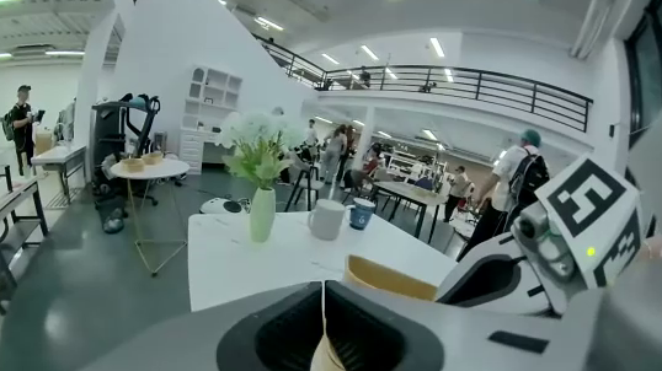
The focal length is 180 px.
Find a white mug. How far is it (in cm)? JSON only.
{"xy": [326, 219], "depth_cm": 48.4}
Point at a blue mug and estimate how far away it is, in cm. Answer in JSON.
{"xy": [362, 211], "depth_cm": 58.5}
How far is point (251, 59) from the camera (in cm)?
308.6
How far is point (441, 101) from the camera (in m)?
3.478
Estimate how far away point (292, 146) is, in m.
0.342
